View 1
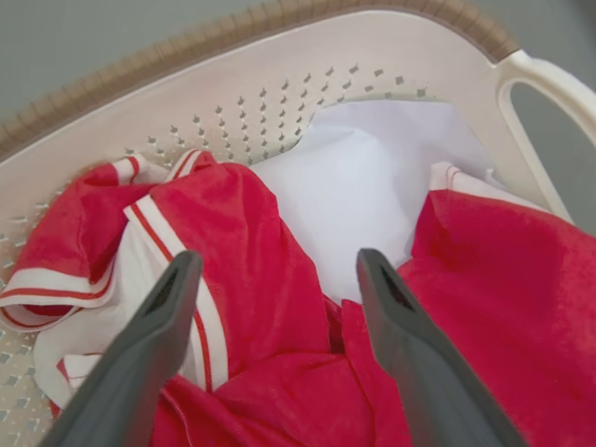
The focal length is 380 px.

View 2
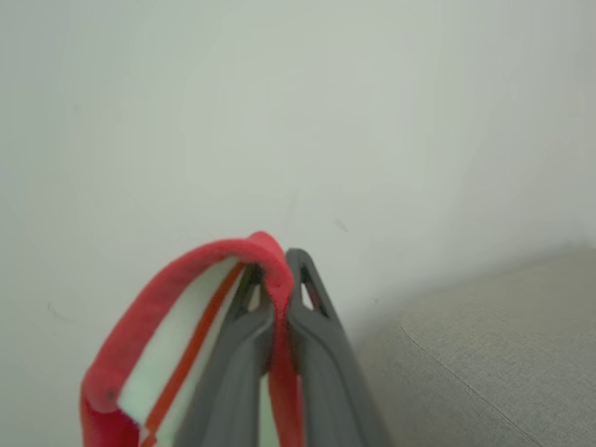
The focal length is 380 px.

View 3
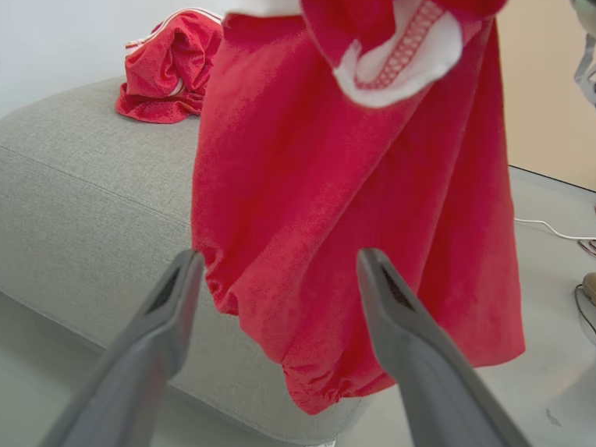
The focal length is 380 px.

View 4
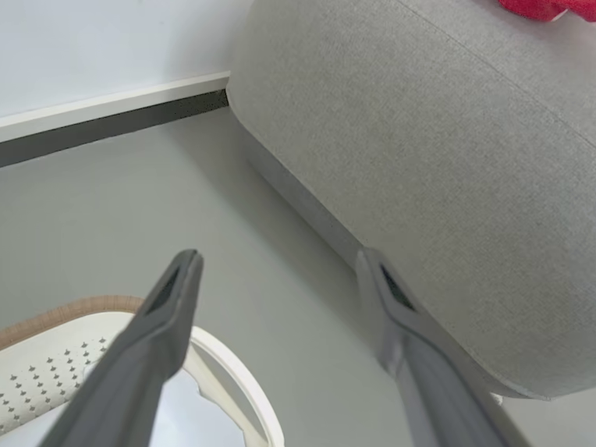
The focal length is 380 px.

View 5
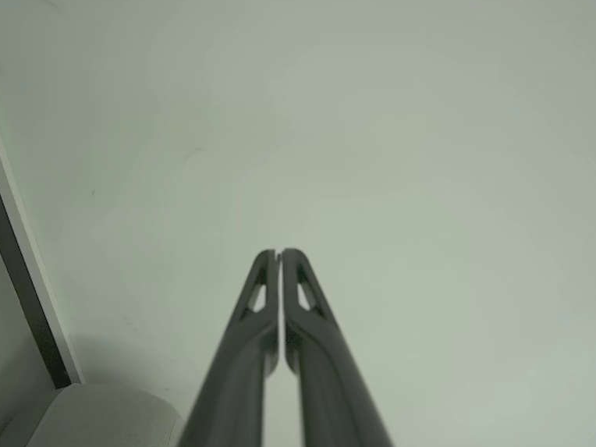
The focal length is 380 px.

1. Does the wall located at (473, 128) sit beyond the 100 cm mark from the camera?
no
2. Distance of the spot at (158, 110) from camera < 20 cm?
no
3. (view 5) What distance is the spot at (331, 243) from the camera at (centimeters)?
~67.7 cm
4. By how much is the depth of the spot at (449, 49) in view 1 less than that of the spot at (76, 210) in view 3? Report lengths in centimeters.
20.5 cm
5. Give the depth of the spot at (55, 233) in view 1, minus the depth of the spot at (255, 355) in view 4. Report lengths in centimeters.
-26.2 cm
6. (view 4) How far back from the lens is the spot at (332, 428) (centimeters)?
~41.9 cm
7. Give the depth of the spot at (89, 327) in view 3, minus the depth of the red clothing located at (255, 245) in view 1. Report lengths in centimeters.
24.6 cm
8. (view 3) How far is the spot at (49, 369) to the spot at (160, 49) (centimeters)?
~48.2 cm
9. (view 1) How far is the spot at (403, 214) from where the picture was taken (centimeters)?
~24.3 cm
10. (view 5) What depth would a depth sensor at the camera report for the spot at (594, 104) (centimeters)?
~58.5 cm
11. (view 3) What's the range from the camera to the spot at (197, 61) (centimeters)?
~43.3 cm
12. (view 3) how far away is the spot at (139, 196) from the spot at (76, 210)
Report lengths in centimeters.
~7.3 cm
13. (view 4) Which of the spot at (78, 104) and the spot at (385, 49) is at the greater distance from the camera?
the spot at (78, 104)
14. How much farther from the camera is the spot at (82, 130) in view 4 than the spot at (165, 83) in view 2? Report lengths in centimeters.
10.5 cm
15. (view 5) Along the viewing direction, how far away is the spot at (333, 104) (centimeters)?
~56.6 cm
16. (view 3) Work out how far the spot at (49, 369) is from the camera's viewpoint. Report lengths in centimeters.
~53.3 cm
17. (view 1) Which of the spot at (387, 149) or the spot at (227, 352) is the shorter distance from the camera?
the spot at (227, 352)
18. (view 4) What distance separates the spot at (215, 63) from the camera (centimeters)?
~62.5 cm
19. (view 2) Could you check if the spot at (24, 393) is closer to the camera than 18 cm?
no
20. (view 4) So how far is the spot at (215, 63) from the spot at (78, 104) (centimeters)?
~23.4 cm
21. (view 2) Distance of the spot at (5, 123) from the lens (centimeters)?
~34.6 cm
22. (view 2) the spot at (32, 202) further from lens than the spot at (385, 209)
no
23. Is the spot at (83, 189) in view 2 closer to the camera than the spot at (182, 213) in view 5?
yes
